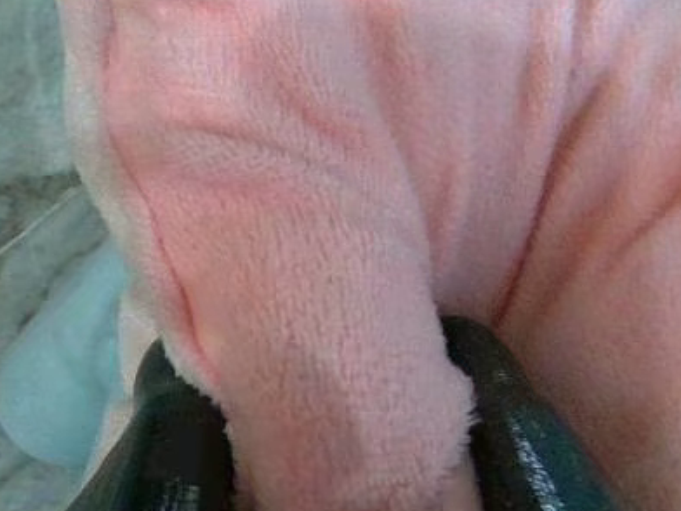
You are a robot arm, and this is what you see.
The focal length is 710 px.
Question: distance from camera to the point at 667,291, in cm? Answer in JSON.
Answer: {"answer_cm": 8.8}

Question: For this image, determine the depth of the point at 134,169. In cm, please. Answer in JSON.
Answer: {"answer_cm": 7.9}

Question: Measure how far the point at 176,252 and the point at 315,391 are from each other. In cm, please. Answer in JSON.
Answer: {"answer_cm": 2.1}

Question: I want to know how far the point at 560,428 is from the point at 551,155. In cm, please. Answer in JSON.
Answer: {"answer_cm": 4.5}

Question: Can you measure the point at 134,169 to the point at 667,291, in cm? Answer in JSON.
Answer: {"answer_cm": 6.5}

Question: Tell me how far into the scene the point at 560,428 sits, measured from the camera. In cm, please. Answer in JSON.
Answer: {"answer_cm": 6.6}

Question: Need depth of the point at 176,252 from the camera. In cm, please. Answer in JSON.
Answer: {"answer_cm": 7.2}

